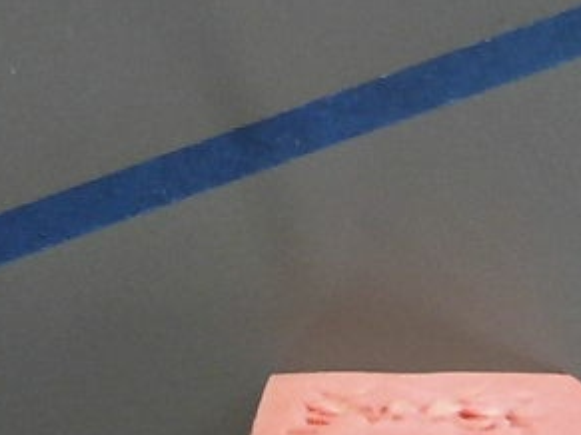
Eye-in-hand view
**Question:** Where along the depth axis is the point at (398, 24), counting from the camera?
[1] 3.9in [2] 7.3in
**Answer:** [2] 7.3in

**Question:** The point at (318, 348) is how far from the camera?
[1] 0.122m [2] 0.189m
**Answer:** [2] 0.189m

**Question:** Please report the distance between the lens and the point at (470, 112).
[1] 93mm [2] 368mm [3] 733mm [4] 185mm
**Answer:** [4] 185mm

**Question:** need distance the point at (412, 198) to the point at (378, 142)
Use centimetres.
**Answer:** 1.3cm.

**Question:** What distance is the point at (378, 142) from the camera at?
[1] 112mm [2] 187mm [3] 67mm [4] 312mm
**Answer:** [2] 187mm

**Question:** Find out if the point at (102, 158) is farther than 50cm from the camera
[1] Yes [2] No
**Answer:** [2] No

